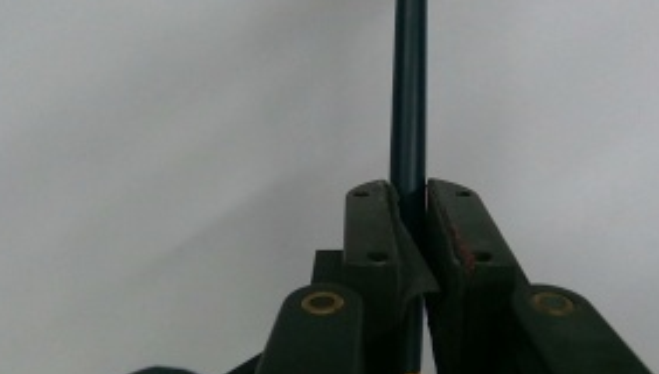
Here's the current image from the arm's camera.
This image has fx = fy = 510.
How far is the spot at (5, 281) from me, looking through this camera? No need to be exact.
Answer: Maybe 15 cm.
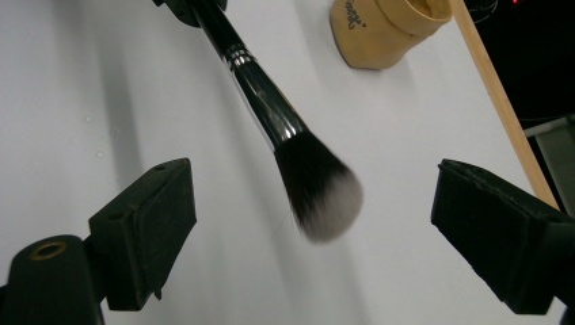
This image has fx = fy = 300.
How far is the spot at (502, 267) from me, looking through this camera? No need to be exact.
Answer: Maybe 7 cm.
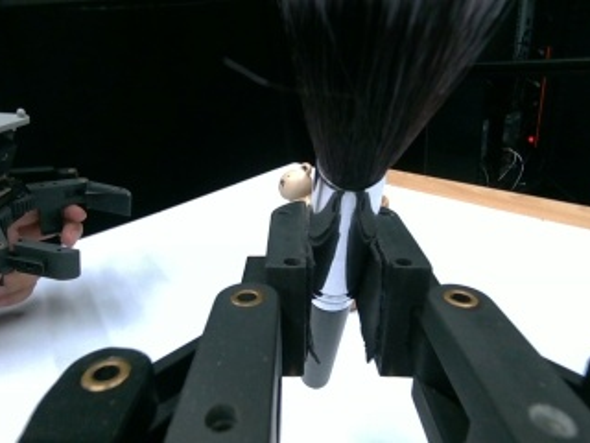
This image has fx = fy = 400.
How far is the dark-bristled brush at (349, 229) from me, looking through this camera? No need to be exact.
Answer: Maybe 9 cm.
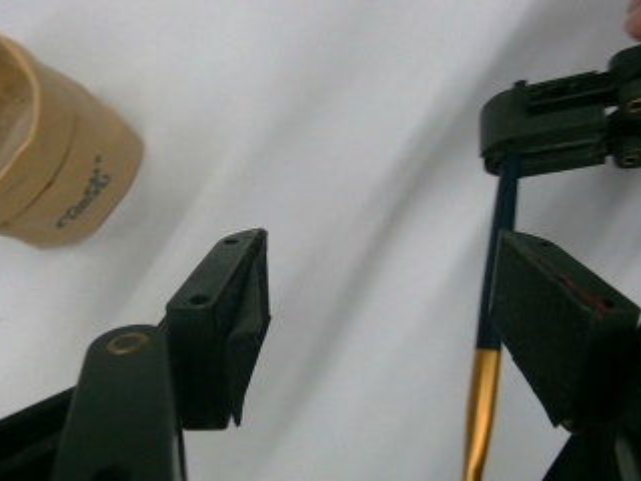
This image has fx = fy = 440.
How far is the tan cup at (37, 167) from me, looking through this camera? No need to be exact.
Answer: Maybe 17 cm.
